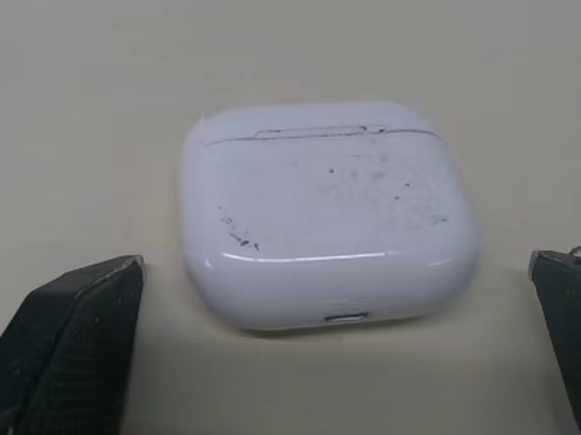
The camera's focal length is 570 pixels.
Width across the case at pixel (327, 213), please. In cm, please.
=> 4.7
